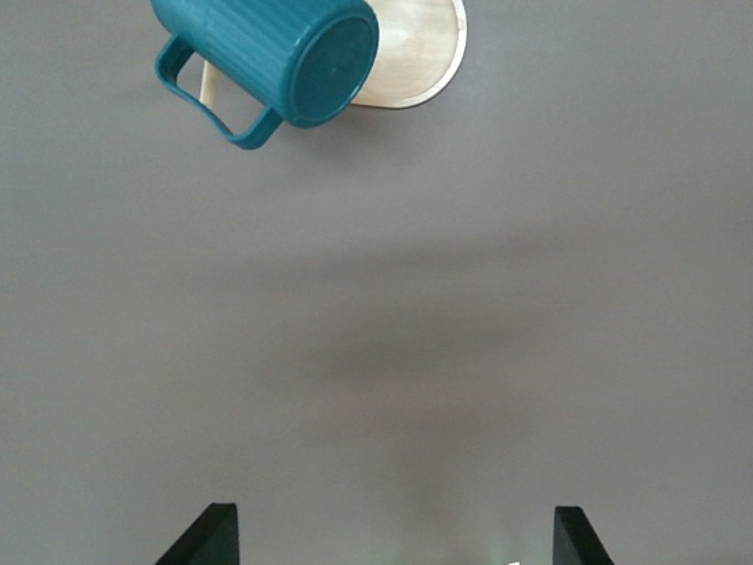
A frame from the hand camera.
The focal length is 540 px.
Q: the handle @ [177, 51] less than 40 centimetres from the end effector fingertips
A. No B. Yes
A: B.
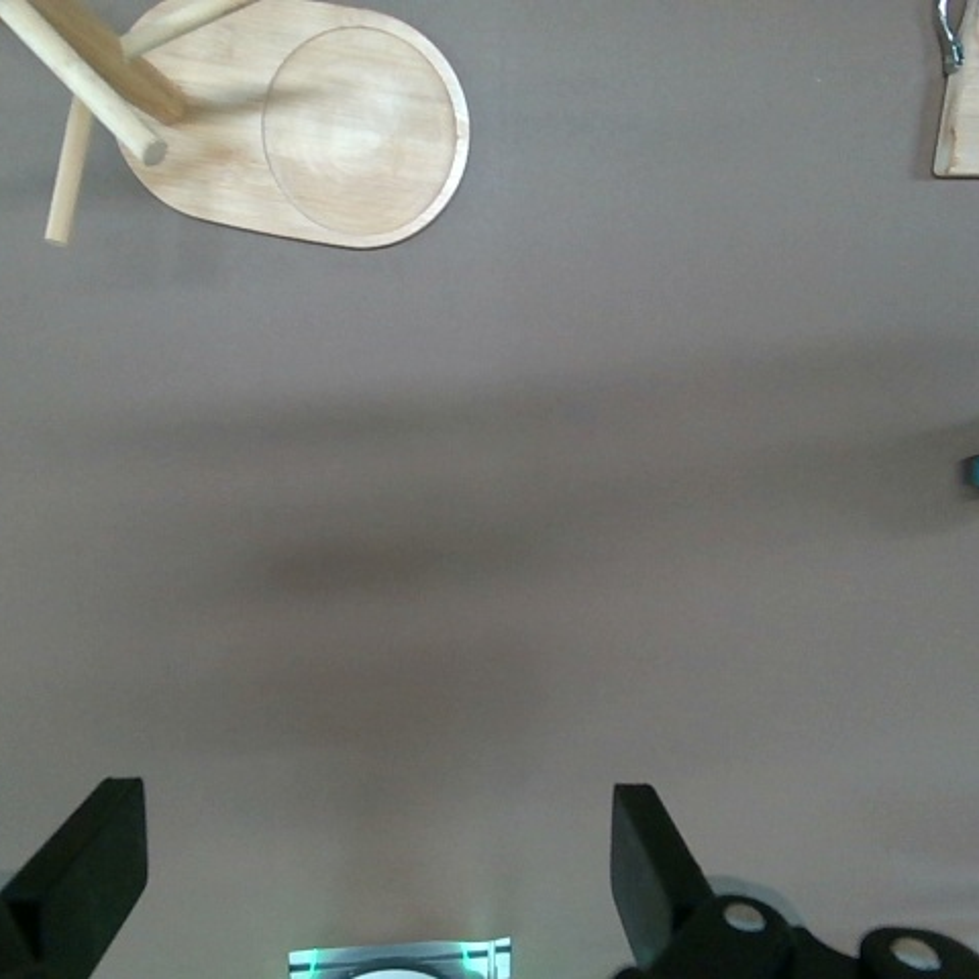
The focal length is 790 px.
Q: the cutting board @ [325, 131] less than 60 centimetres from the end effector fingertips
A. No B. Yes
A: B.
